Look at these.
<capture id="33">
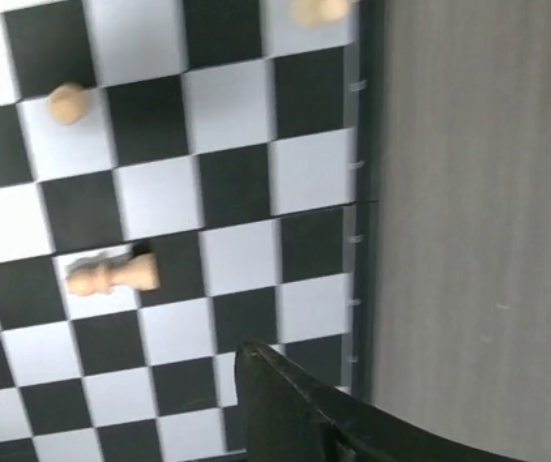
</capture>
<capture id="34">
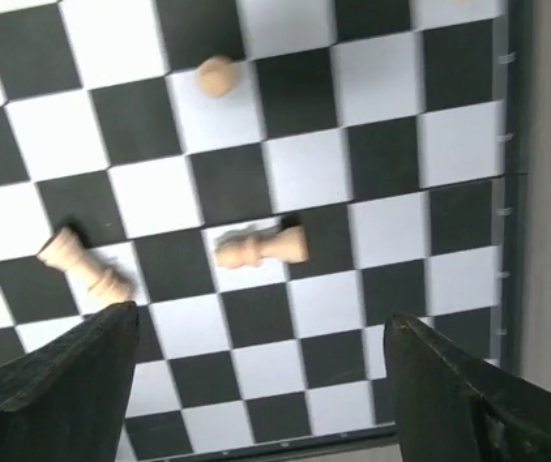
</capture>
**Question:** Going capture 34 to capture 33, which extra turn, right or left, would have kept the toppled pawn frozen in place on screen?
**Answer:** left

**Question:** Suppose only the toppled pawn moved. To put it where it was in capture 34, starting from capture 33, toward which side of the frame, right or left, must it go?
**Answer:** right

